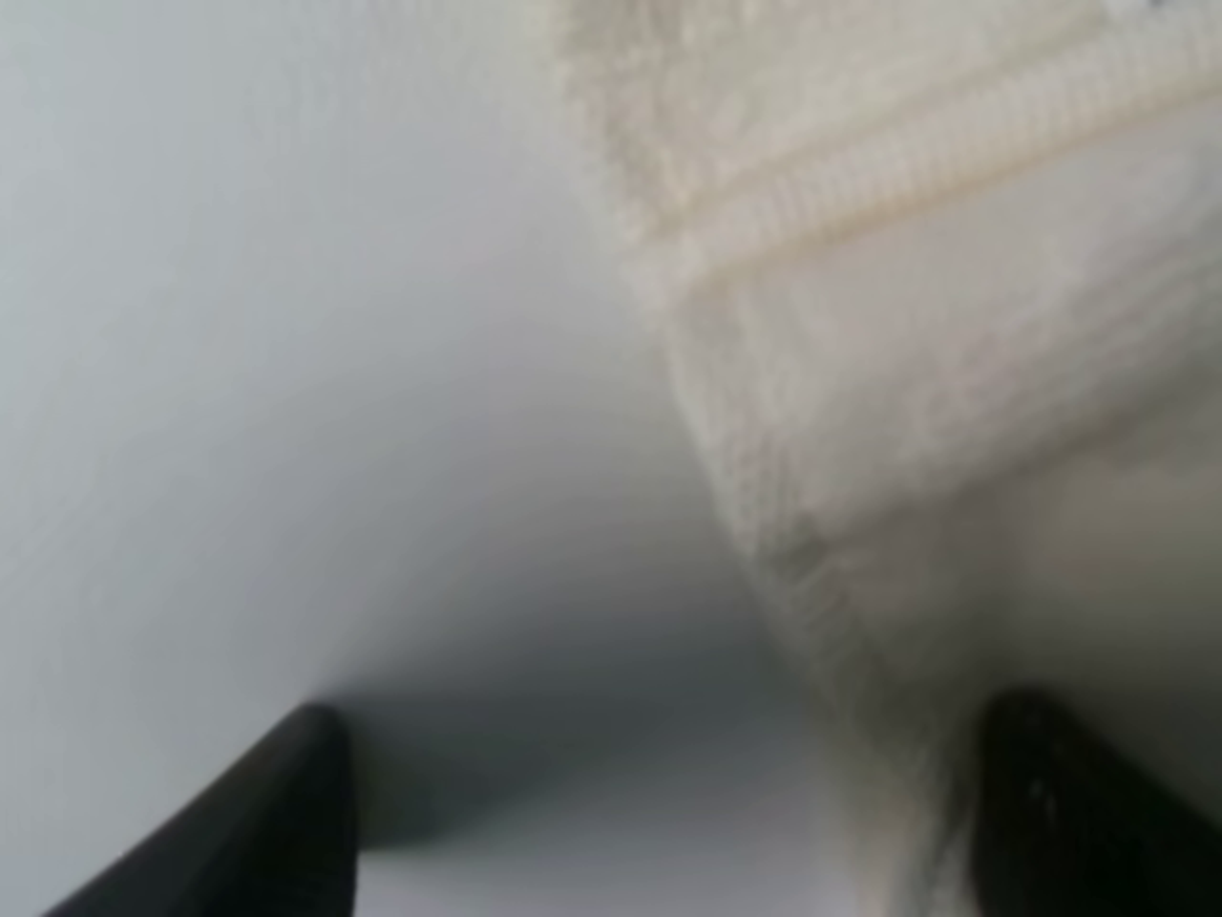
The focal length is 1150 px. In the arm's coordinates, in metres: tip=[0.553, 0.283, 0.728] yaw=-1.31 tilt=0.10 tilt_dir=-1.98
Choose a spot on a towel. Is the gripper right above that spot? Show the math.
Towel: pixel (919, 228)
Where the gripper would land: (653, 747)
Error right in the image ≈ 0.023 m
Error up in the image ≈ 0.055 m
Image right, in the arm's axes = (cos(yaw), sin(yaw)) = (cos(-1.31), sin(-1.31)) = (0.258, -0.966)
Image up, in the arm's axes = (-sin(yaw), cos(yaw)) = (0.966, 0.258)
Move = error right * image right + error up * image up = 0.023 * (0.258, -0.966) + 0.055 * (0.966, 0.258) = (0.059, -0.008) m
New position = tip + move = (0.553, 0.283) + (0.059, -0.008) = (0.612, 0.275) m
Distance to move = sqrt(0.059^2 + (-0.008)^2) = 0.060 m
Lined up (within 0.02 m)? 0.060 >= 0.02, so no
